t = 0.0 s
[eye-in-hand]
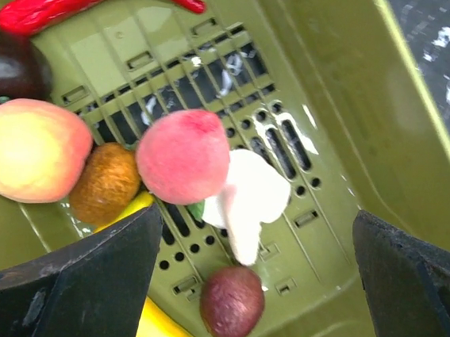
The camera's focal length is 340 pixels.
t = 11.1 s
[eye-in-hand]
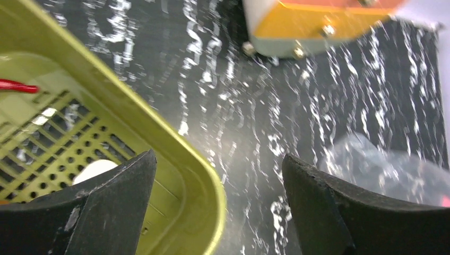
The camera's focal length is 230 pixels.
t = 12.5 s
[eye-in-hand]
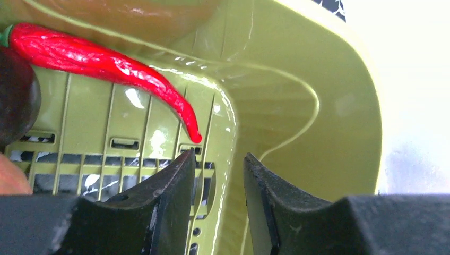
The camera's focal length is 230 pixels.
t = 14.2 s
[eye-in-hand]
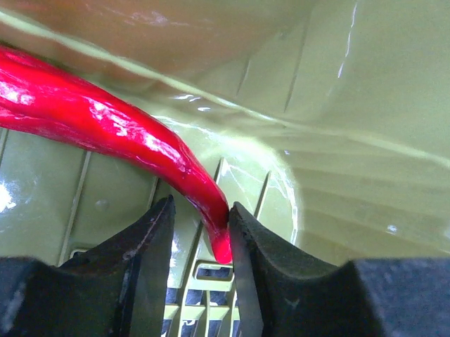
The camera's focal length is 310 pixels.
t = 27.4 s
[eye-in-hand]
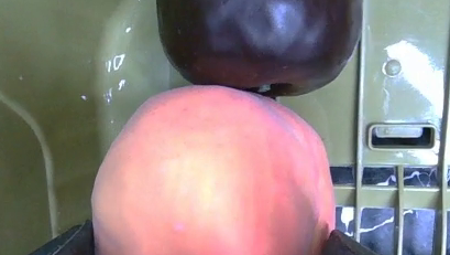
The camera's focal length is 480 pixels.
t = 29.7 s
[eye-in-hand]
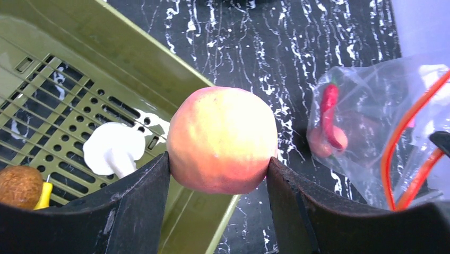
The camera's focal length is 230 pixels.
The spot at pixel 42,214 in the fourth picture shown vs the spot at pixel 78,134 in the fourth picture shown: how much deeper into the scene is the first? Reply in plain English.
The spot at pixel 42,214 in the fourth picture shown sits 2.9 cm further back.
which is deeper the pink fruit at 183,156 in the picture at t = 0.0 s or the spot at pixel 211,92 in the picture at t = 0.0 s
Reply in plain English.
The spot at pixel 211,92 in the picture at t = 0.0 s is further.
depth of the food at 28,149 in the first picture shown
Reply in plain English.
Approximately 22.9 cm.
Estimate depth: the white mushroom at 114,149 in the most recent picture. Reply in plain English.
I'd say 30.5 cm.
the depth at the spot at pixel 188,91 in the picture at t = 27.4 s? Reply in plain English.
14.0 cm.
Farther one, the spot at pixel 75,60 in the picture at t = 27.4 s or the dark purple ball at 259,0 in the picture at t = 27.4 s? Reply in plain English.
The spot at pixel 75,60 in the picture at t = 27.4 s is deeper.
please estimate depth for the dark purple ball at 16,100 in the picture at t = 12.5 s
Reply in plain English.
Roughly 12.8 cm.
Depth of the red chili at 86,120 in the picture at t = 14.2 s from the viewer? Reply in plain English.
Its depth is about 9.2 cm.
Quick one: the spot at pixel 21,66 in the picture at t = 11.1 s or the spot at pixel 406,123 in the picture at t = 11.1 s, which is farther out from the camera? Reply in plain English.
The spot at pixel 406,123 in the picture at t = 11.1 s.
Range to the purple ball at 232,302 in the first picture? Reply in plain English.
About 26.2 cm.
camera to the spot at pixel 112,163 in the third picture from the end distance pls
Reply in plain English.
It's 13.4 cm away.
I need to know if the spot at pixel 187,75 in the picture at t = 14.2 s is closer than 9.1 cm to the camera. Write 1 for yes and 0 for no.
0
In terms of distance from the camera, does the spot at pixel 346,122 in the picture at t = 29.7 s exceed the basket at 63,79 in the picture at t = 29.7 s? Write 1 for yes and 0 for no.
1
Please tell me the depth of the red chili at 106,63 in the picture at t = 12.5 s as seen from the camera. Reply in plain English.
The camera is 16.2 cm from the red chili at 106,63 in the picture at t = 12.5 s.
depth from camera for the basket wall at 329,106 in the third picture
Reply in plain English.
The camera is 15.9 cm from the basket wall at 329,106 in the third picture.
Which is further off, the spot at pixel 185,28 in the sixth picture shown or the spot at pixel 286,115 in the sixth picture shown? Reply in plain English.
It's the spot at pixel 286,115 in the sixth picture shown.
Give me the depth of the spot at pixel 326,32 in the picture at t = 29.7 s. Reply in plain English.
57.3 cm from the camera.
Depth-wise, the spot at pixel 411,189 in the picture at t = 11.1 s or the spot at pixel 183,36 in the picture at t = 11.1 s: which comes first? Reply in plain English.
Should be the spot at pixel 183,36 in the picture at t = 11.1 s.
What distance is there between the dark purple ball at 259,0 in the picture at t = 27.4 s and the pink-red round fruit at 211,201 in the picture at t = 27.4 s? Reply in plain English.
Around 5.5 cm.
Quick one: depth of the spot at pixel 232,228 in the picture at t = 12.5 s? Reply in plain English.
Maybe 25.0 cm.
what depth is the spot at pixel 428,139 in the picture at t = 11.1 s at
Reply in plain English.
It's about 59.6 cm away.
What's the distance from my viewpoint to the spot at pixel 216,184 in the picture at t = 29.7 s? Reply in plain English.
12.6 cm or so.
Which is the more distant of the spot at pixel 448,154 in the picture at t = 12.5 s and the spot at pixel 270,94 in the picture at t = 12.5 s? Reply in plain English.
The spot at pixel 448,154 in the picture at t = 12.5 s is further.
